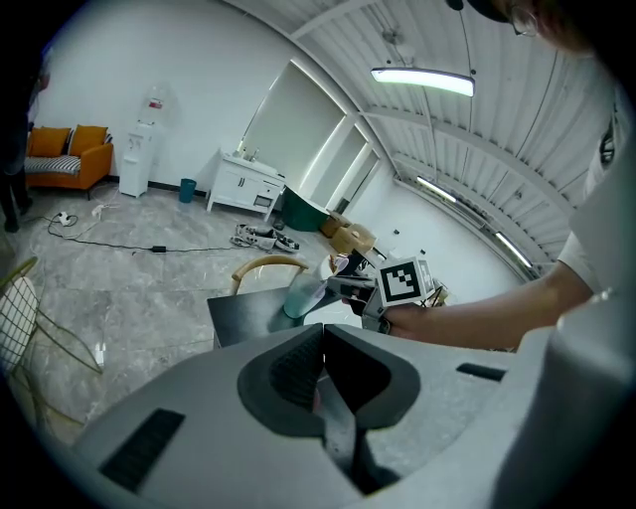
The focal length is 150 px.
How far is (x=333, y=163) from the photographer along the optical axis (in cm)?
305.3

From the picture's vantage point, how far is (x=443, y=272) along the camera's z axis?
369.7 centimetres

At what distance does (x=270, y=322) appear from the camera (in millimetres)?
301

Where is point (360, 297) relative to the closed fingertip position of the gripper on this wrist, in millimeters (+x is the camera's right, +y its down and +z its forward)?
(63, 29, 145)

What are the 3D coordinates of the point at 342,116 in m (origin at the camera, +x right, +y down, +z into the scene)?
(0.436, -2.703, 2.382)

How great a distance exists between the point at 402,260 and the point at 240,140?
2.582 metres

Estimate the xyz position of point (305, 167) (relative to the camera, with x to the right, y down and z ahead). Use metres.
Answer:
(-0.299, -1.689, 2.762)

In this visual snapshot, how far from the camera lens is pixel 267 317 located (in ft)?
1.007

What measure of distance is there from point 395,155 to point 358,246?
2801 millimetres

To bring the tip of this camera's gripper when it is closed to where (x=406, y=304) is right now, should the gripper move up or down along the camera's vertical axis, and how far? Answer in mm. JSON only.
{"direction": "down", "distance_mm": 31}

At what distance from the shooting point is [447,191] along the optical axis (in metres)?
3.111

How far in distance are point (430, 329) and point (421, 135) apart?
3.403 metres

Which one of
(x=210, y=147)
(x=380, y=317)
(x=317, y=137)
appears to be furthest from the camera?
(x=317, y=137)

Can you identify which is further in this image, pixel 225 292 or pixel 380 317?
pixel 225 292

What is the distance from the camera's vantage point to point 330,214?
3271 millimetres

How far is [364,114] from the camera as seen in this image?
226.0 centimetres

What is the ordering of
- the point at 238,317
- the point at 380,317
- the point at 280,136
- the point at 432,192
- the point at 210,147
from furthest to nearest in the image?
the point at 432,192 > the point at 280,136 > the point at 210,147 > the point at 238,317 > the point at 380,317

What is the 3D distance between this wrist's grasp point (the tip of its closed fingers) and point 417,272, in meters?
0.152

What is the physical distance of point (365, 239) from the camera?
3048 millimetres

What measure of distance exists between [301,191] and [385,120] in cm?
231.4

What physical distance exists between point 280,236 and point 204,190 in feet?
4.654

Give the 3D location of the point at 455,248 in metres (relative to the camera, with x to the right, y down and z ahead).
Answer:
(3.916, -0.106, 3.480)

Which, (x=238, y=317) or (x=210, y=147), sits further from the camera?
(x=210, y=147)

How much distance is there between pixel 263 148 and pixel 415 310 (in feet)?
9.065

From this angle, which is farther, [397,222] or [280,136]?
[397,222]

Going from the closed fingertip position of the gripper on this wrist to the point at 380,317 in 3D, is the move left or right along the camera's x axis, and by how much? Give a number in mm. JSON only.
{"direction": "right", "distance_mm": 87}

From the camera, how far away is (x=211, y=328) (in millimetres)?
773
